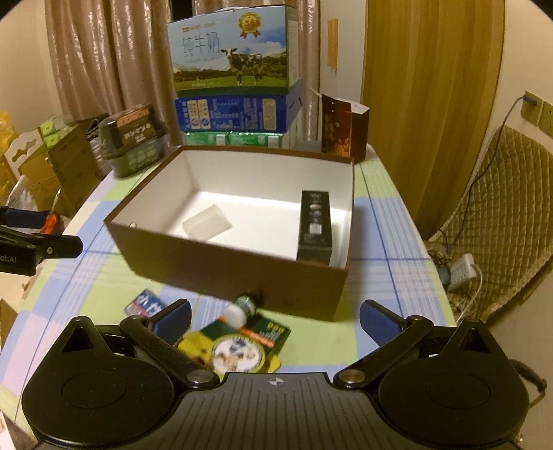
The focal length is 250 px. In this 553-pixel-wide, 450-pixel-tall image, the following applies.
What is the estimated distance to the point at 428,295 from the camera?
1.127 feet

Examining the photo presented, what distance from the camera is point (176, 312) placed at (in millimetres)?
105

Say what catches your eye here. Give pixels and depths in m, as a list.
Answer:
- dark red gift box (341, 128): 0.562 m
- green-and-yellow packet (238, 348): 0.281 m
- blue-and-white packet (147, 302): 0.321 m
- white cap (242, 309): 0.310 m

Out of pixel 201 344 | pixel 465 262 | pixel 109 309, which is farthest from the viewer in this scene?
pixel 465 262

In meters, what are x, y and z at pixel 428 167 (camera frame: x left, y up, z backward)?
(-0.544, 0.243, -0.774)

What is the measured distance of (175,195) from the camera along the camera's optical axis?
0.48 m

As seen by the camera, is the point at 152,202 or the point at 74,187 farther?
the point at 74,187

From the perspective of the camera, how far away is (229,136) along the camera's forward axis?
57.4 centimetres

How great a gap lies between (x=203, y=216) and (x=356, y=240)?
0.28 metres

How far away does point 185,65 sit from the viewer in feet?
1.51

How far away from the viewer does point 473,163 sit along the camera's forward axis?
2.380ft

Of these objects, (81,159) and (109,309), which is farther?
(81,159)

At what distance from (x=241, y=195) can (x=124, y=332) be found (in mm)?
474

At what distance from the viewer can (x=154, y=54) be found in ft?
3.52

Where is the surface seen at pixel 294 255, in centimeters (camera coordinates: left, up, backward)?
(-3.1, -3.1, -40.9)

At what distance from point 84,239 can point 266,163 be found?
0.42m

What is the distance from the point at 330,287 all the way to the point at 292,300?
61mm

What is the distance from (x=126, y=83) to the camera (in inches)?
45.64
